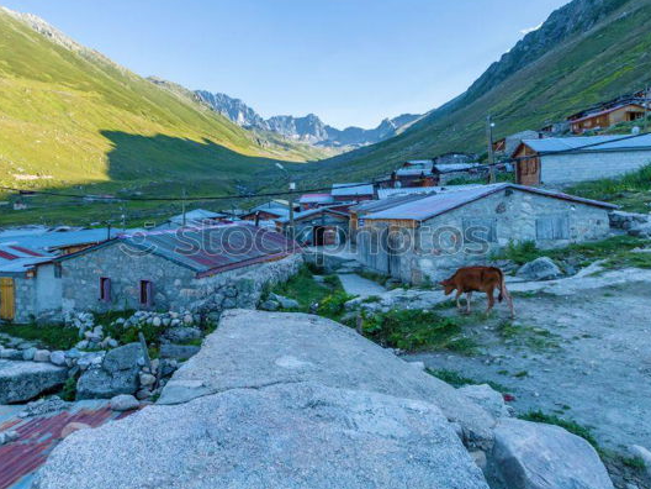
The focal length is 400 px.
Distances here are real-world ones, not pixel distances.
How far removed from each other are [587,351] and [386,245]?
1537 centimetres

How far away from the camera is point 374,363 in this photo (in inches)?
320

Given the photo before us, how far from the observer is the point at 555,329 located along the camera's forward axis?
1222 cm

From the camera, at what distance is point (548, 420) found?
7329 millimetres

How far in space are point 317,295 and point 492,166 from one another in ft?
55.0

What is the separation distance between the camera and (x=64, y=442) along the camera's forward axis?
14.4 feet

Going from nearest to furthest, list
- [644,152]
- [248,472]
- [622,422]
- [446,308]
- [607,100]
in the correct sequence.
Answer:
[248,472] → [622,422] → [446,308] → [644,152] → [607,100]

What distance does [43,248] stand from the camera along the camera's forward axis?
115 feet

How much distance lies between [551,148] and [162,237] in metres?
33.6

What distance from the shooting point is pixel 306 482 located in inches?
155

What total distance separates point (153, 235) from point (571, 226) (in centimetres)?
2236

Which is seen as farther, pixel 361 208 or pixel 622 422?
pixel 361 208

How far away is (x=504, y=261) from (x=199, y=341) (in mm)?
15402

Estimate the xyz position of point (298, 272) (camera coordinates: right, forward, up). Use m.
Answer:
(-1.88, 27.59, -1.93)

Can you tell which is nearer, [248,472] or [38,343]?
[248,472]

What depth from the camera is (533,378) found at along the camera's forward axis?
31.0ft

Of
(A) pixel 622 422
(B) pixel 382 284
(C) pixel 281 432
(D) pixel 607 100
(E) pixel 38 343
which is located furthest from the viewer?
(D) pixel 607 100

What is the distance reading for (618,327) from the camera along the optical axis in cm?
1181

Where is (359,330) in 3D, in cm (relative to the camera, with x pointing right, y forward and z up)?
(106, 1294, -276)

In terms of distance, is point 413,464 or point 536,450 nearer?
point 413,464

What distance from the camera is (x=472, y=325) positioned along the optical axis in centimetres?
1324

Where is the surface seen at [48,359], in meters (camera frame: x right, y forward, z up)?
(-7.51, 10.48, -3.13)

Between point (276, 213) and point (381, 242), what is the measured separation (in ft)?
90.7
